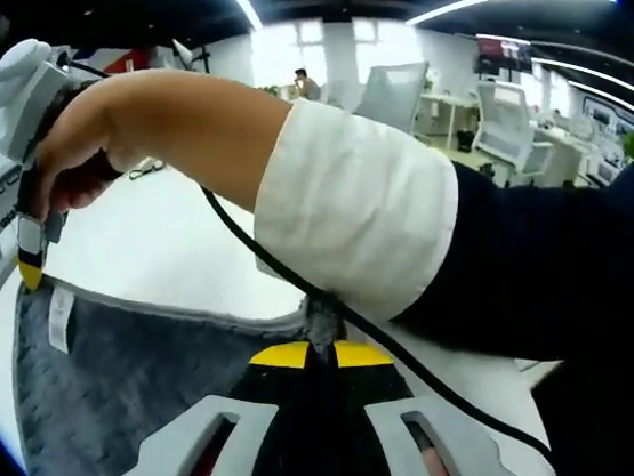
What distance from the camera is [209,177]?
0.378ft

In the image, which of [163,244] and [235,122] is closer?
[235,122]

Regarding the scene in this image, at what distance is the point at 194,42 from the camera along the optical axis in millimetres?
3379

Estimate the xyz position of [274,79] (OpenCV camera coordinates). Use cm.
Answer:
(-88.6, -332.5, 425.4)

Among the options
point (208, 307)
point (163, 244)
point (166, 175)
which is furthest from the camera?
point (166, 175)

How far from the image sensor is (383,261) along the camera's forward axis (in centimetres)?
11.1

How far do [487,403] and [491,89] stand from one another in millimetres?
1704

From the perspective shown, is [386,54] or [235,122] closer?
[235,122]

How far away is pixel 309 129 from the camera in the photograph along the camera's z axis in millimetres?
103

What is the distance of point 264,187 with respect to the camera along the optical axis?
4.23 inches

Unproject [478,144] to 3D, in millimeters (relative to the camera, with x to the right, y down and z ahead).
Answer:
(1192, -686, 1407)

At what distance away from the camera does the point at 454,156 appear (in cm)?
305.2

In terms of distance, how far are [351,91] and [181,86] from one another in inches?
211.61

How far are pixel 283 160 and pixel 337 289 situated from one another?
2.73 inches

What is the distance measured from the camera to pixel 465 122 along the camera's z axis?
3.288m

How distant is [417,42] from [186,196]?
20.008 ft

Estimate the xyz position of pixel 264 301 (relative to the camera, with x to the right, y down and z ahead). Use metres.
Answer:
(-0.046, 0.056, 0.205)

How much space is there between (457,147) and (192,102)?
4287 mm

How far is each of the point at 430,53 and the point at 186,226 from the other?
20.430 ft

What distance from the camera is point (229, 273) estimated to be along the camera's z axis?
0.240 m

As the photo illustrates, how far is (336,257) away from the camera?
11.4cm

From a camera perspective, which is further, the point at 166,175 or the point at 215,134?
the point at 166,175

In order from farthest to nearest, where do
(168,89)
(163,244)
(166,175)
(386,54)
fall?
(386,54) → (166,175) → (163,244) → (168,89)
